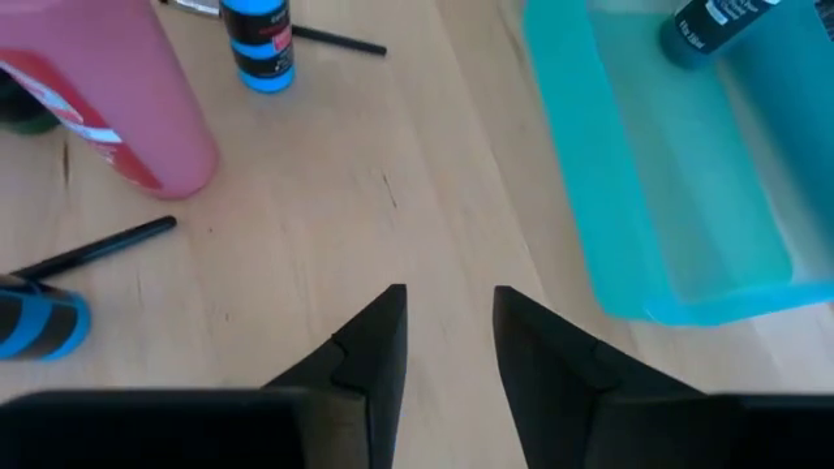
If the green bottle near 28,119 were dragged vertically to the bottom of the photo, would the bottom-left quarter contain it?
Answer:
yes
Scanning the image from left to right, would you reach the green bottle near 28,119 before or after the gripper?
Answer:
before
